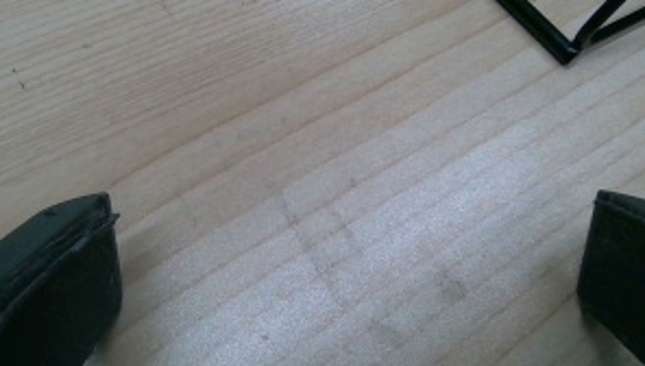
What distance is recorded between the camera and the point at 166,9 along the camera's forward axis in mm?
133

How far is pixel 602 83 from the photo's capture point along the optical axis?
0.12 m

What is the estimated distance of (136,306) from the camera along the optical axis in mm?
96

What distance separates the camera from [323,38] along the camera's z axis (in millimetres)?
130

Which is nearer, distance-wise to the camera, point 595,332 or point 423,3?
point 595,332

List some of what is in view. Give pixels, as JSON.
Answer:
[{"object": "wire rack", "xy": [561, 42]}]

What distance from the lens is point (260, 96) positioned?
12.1 cm

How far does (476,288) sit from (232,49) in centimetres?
8.6

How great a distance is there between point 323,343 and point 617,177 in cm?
7.8

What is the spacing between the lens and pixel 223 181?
0.359 ft

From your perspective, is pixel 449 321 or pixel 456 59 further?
pixel 456 59

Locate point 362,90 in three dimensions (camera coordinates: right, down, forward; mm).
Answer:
(10, -24, 122)

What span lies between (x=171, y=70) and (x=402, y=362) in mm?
91

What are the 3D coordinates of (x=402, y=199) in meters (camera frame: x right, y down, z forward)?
(0.018, 0.004, 0.109)

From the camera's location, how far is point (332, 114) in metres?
0.12

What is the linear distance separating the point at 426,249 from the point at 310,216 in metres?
0.03

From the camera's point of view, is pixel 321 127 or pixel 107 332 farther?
pixel 321 127

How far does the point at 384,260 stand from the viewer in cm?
10.2
